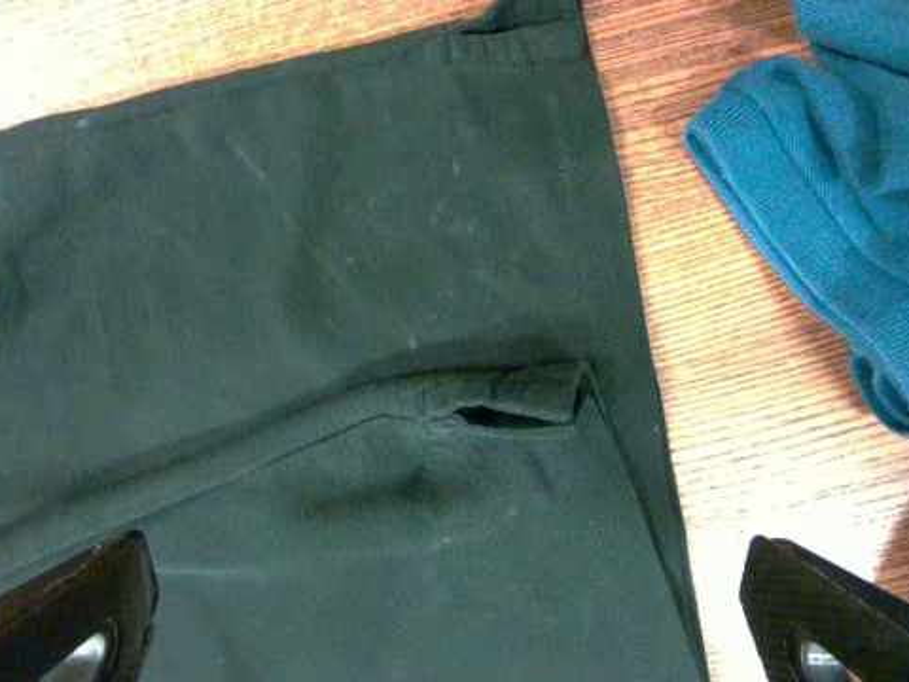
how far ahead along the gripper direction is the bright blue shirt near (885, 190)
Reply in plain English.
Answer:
Projected onto the approach axis, the distance from the fingertips to the bright blue shirt near (885, 190) comes to 0.111 meters.
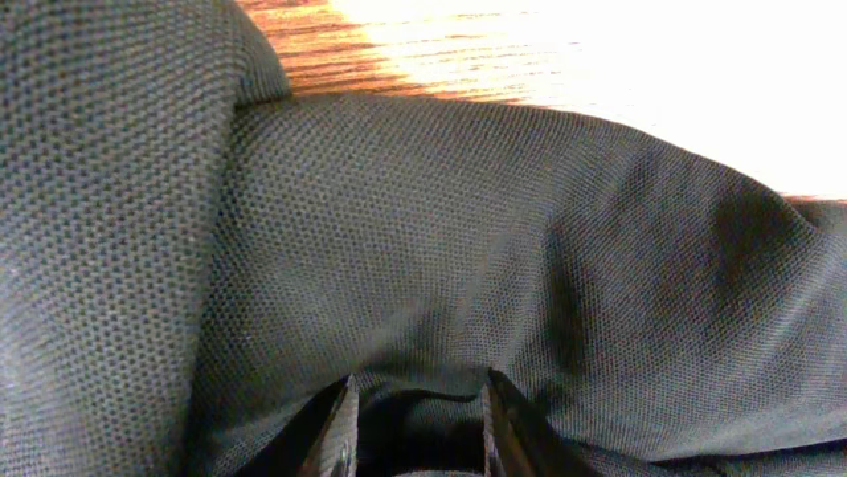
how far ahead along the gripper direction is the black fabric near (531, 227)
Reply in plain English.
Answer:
Projected onto the approach axis, the distance from the fingertips to the black fabric near (531, 227) comes to 0.014 meters.
